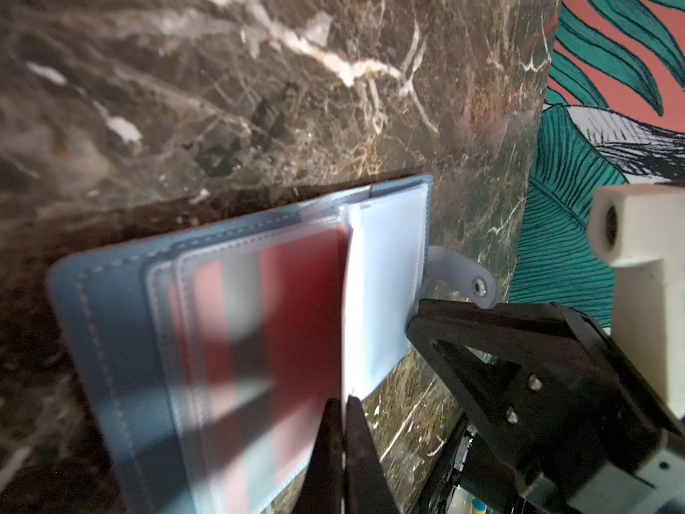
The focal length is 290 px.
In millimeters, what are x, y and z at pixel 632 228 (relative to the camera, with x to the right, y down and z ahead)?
(120, -11, 118)

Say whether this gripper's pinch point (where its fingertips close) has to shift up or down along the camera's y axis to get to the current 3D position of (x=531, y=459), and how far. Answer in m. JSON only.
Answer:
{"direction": "down", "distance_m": 0.043}

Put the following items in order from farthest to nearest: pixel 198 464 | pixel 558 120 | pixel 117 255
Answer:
pixel 558 120 > pixel 198 464 > pixel 117 255

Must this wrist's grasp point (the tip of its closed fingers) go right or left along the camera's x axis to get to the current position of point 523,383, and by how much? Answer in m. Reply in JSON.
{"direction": "right", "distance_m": 0.090}

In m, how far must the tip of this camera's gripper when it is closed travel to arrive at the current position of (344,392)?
0.03

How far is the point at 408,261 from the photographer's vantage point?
0.16 meters

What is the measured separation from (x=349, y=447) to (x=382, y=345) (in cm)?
8.3

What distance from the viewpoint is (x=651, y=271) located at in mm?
120

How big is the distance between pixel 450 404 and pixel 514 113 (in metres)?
0.30

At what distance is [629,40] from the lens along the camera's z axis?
0.39 metres

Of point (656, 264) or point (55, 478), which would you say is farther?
point (656, 264)

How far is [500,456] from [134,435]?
166 millimetres

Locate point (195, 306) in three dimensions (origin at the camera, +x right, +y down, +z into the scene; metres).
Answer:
(-0.035, 0.011, 0.070)

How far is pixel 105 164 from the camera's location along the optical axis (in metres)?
0.06

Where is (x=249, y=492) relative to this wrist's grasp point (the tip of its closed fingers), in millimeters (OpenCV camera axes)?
(-30, 25, 3)

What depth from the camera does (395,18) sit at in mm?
119

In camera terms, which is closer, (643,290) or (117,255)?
(117,255)

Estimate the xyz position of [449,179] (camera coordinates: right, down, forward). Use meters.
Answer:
(0.074, -0.051, 0.199)

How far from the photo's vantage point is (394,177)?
14.4cm

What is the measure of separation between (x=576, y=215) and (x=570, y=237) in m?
0.04

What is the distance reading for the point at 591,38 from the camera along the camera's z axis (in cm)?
41.7

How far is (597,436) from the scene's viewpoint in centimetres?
12.4

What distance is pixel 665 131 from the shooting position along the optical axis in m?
0.39

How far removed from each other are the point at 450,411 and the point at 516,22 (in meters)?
0.37

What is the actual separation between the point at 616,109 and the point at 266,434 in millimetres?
594

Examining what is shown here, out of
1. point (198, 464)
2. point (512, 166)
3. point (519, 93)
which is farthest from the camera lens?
point (512, 166)

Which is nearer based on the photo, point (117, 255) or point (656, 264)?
point (117, 255)
